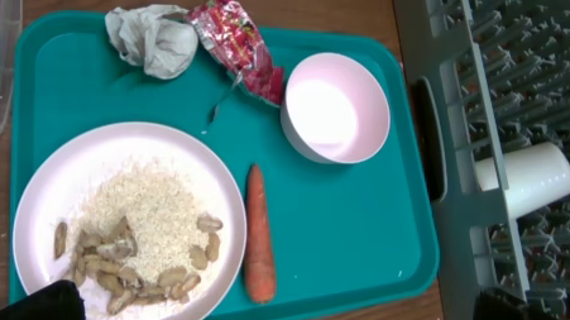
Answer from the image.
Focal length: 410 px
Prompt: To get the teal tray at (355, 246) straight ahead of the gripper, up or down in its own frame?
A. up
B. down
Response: B

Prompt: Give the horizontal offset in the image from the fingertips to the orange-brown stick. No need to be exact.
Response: Left: 18 mm.

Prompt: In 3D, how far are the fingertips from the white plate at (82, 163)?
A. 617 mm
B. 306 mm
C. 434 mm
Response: B

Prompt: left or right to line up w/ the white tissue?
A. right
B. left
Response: B

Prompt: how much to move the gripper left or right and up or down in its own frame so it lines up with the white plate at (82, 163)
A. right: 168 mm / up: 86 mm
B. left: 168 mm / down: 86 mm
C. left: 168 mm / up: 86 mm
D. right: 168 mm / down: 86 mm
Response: B

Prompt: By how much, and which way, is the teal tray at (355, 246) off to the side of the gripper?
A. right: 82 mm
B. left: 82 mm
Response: A

